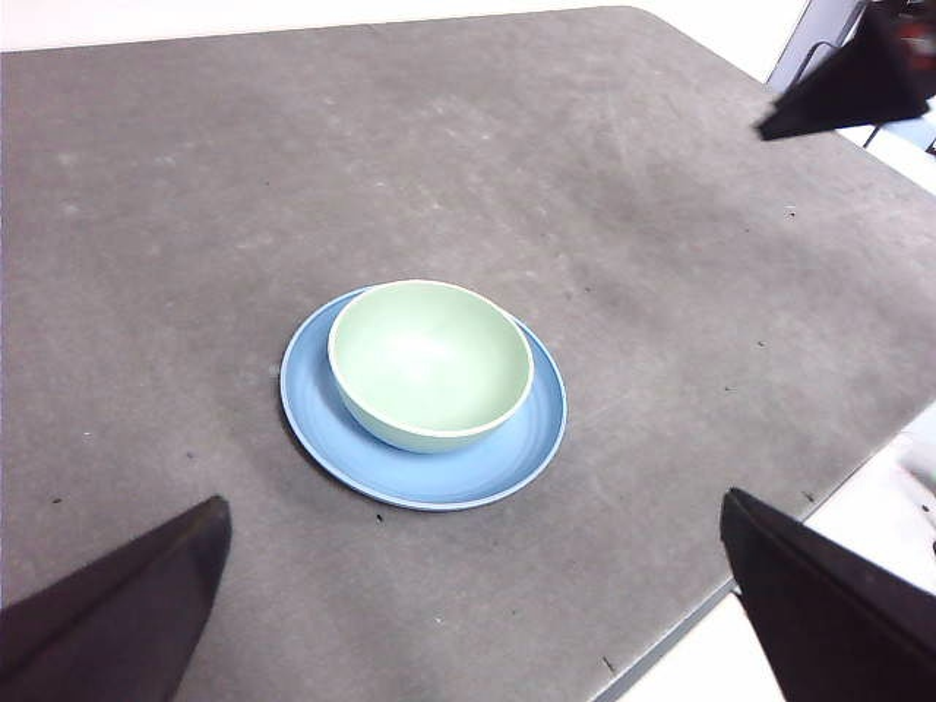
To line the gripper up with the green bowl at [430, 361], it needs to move 1.5 inches left.
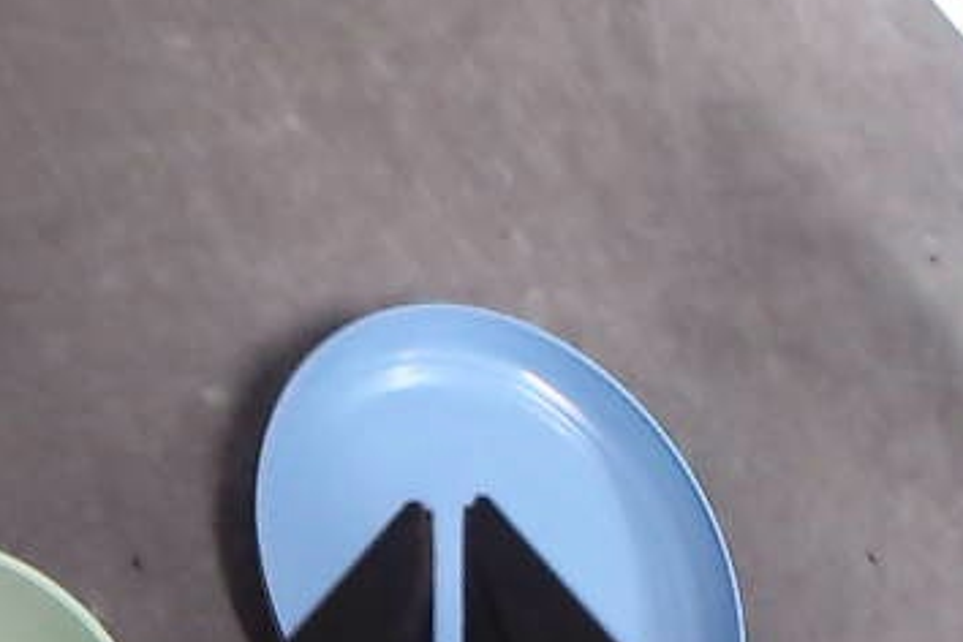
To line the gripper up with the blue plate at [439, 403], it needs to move 0.2 inches left.
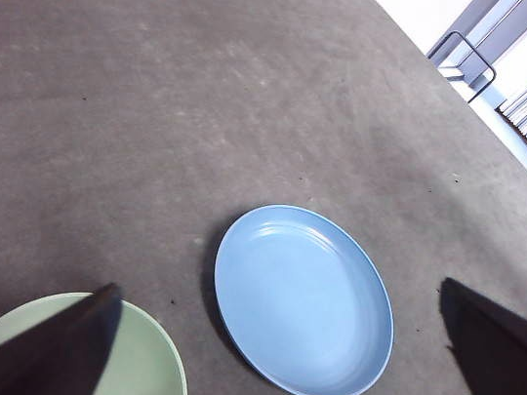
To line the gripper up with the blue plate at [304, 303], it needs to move 0.8 inches right.
